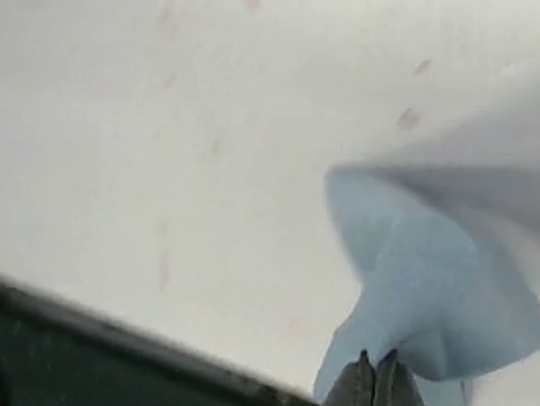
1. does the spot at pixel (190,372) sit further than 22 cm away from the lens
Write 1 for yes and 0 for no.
1
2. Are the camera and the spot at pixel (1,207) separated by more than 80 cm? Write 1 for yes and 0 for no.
0
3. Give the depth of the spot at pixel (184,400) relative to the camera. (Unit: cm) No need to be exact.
Maybe 33 cm.
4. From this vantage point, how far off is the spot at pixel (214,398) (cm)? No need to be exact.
Maybe 32 cm.
